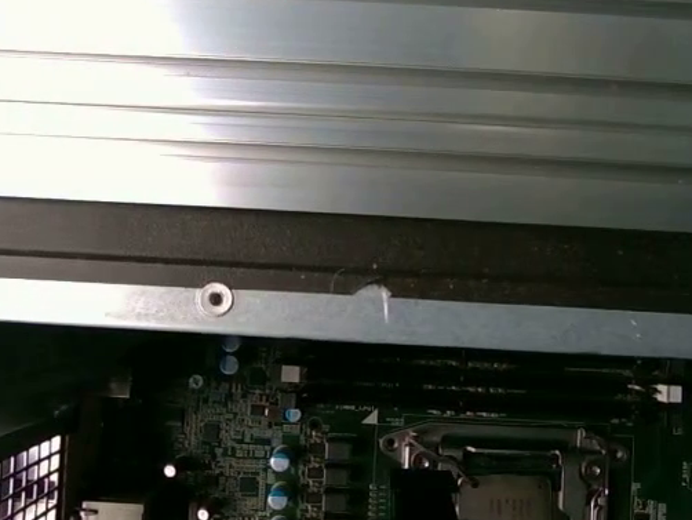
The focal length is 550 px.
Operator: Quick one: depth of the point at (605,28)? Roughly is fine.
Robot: Close to 0.25 meters.
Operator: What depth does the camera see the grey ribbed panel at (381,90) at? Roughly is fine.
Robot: 0.26 meters or so.
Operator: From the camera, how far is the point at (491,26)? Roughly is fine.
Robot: Roughly 0.26 meters.
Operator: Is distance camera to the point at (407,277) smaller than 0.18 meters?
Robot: Yep
